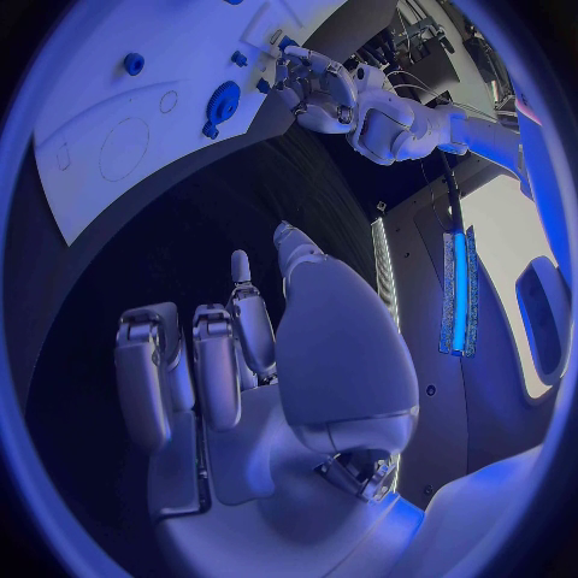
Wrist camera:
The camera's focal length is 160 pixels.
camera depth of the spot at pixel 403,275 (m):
1.61
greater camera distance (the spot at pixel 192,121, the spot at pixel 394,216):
spot at pixel 394,216
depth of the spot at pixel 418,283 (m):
1.39
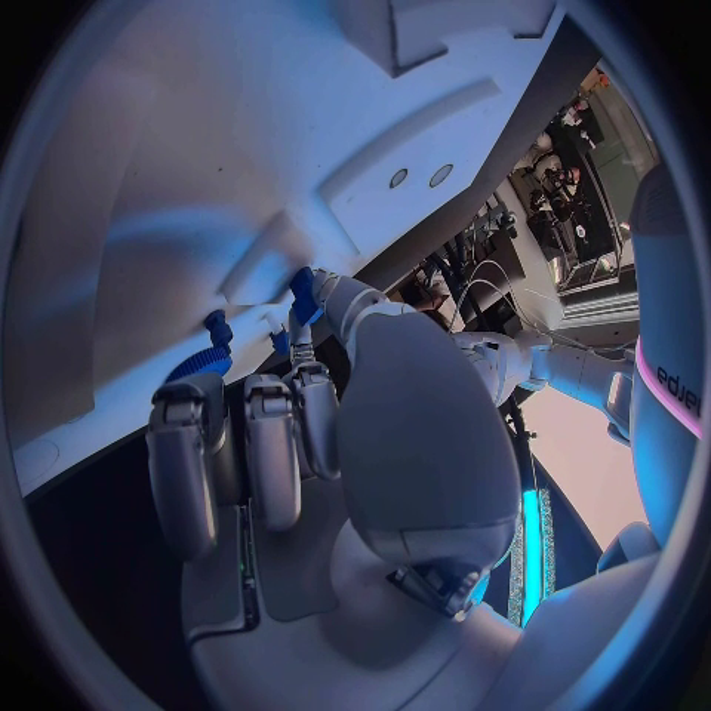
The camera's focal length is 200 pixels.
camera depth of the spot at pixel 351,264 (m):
0.18
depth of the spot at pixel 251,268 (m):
0.09
